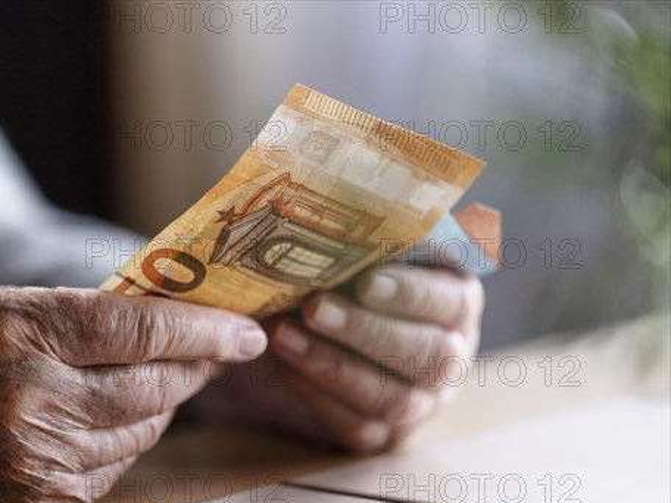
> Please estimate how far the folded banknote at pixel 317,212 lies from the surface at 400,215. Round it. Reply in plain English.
Estimated: 3 cm.
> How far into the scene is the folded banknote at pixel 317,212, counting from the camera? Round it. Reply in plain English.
I'd estimate 57 cm.
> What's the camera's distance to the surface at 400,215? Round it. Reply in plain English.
Roughly 59 cm from the viewpoint.
